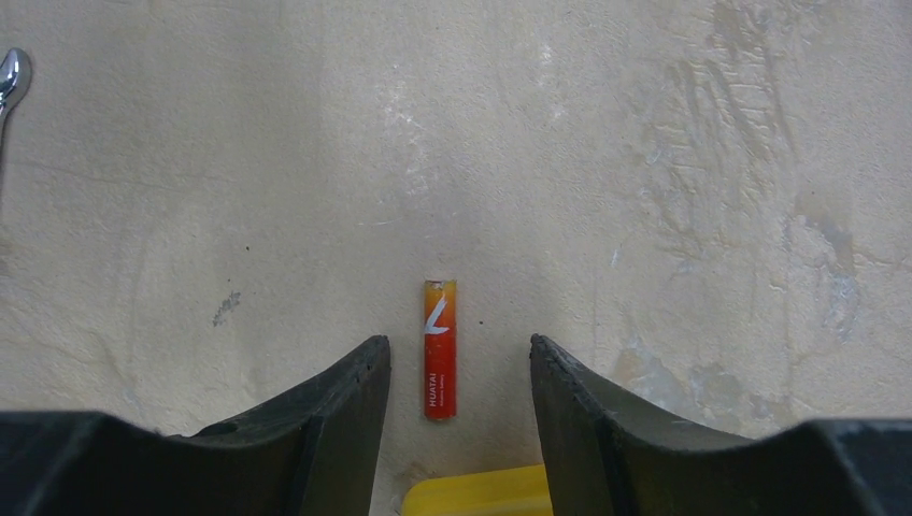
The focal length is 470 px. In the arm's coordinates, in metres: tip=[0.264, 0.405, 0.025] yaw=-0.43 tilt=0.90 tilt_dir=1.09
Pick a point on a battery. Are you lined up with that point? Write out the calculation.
Battery: at (439, 349)
Where the gripper would land if it went straight down: (458, 346)
Error right in the image: about -0.006 m
Error up in the image: about -0.002 m
Image right, in the arm's axes = (cos(yaw), sin(yaw)) = (cos(-0.43), sin(-0.43)) = (0.909, -0.417)
Image up, in the arm's axes = (-sin(yaw), cos(yaw)) = (0.417, 0.909)
Move = error right * image right + error up * image up = -0.006 * (0.909, -0.417) + (-0.002) * (0.417, 0.909) = (-0.006, 0.001) m
Target = tip + move = (0.264, 0.405) + (-0.006, 0.001) = (0.258, 0.406) m
Length of the move = sqrt((-0.006)^2 + 0.001^2) = 0.006 m
Lined up (within 0.02 m)? 0.006 < 0.02, so yes
